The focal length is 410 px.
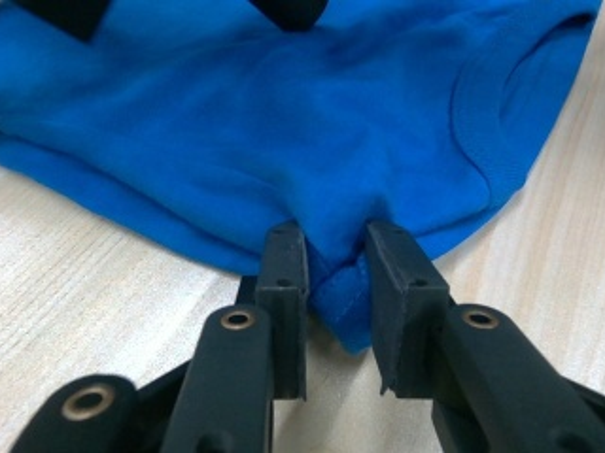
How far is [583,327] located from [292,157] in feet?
0.304

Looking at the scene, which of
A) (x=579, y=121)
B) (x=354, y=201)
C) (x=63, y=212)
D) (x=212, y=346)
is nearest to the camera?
(x=212, y=346)

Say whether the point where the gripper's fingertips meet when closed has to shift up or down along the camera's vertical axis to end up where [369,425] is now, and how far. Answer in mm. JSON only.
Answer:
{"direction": "down", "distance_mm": 39}

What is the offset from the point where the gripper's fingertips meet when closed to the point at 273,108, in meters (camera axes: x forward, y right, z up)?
(0.024, -0.019, 0.047)

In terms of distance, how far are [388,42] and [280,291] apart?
0.448 feet

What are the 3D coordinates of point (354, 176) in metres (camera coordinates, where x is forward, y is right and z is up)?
(0.111, 0.014, 0.014)

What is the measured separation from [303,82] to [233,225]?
7.0cm

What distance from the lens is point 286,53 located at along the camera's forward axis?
0.162 m

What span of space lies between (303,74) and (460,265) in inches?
3.53

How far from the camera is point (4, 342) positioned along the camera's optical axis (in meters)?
0.104

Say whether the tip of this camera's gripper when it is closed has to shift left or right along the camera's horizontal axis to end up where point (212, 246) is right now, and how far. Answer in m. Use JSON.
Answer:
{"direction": "left", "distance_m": 0.032}

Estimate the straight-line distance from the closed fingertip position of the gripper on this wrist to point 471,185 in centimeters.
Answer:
4.2

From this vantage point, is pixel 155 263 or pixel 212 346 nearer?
pixel 212 346

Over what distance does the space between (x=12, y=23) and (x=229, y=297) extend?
14.1cm

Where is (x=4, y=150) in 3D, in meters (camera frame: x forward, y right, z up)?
(0.124, -0.091, 0.023)

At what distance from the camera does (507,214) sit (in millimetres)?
120

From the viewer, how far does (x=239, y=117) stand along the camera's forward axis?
135 millimetres

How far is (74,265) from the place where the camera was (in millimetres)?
116

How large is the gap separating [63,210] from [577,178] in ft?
0.551

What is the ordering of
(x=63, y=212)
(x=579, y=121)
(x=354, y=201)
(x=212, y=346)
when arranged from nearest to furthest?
(x=212, y=346)
(x=354, y=201)
(x=63, y=212)
(x=579, y=121)

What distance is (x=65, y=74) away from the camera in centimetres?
14.1

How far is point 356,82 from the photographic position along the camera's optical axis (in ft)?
0.494

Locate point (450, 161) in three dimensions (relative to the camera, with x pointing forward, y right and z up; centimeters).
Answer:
(12.5, 4.5, 2.0)

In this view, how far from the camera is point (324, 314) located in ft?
0.295

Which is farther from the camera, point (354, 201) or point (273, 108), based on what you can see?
point (273, 108)

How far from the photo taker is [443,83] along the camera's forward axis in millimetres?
155

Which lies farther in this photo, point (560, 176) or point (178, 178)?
point (560, 176)
